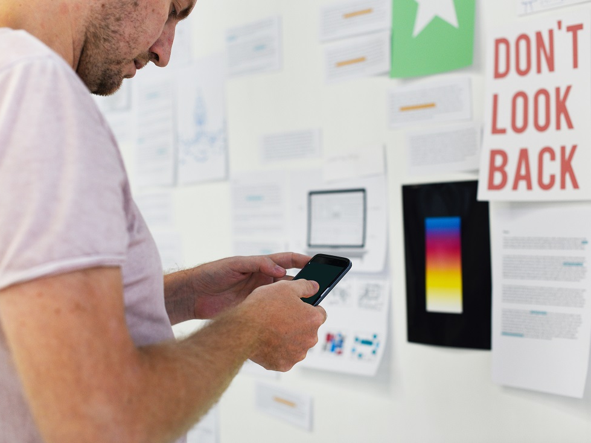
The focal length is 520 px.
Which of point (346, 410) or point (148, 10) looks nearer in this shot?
point (148, 10)

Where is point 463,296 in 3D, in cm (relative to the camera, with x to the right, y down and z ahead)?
(30, 13, 92)

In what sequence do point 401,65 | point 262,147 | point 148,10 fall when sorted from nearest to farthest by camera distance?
point 148,10
point 401,65
point 262,147

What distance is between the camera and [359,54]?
3.37ft

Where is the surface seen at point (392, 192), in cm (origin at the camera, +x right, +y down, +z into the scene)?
(18, -5, 100)

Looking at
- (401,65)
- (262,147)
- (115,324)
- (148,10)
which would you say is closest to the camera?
(115,324)

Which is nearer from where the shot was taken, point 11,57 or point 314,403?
point 11,57

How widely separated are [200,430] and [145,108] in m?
0.83

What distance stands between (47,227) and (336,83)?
0.80 m

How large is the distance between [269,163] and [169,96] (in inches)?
14.6

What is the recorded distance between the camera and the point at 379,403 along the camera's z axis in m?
1.02

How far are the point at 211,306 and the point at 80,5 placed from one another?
44 centimetres

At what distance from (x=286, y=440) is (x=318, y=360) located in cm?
21

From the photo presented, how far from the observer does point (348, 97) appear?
1.05m

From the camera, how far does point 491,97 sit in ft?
2.85

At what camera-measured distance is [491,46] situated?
87 cm

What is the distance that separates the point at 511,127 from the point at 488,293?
0.93ft

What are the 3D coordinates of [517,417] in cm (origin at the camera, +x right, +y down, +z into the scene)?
(37, 33, 87)

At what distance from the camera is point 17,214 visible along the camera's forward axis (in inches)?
14.2

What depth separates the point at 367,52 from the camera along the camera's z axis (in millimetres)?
1018

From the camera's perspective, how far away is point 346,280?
1065 millimetres

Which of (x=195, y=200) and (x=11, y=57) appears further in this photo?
(x=195, y=200)

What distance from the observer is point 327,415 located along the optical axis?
42.6 inches
